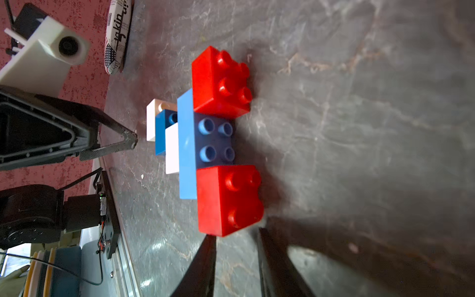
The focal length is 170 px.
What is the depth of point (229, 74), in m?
0.102
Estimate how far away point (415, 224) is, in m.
0.058
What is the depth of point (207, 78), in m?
0.097
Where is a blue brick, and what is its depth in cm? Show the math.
Pixel: (165, 119)
Endpoints: (160, 154), (167, 109)
Apparent size = sqrt((167 - 160)^2 + (154 - 109)^2) = 46 px
Physical size ≈ 3.6 cm
Depth = focal length * physical size / apparent size = 170 * 3.6 / 46 = 13.3 cm
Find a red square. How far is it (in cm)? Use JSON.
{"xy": [230, 204], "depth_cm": 8.4}
